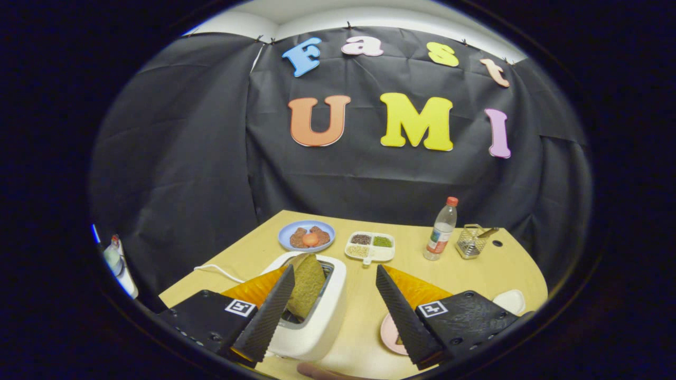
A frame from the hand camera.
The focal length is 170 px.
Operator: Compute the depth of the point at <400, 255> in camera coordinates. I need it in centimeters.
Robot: 48.9 cm
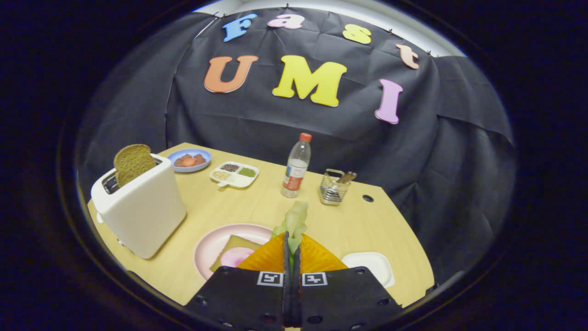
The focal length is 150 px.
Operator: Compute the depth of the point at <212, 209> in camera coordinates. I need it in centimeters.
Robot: 33.0 cm
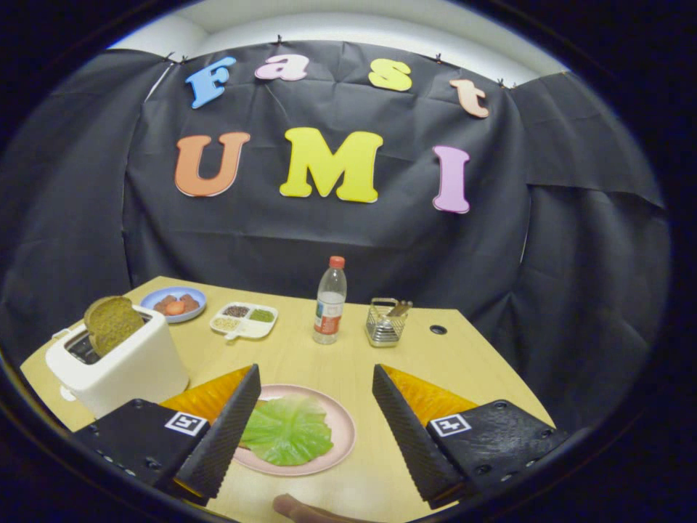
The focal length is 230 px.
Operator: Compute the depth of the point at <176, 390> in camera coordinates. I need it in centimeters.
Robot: 23.4 cm
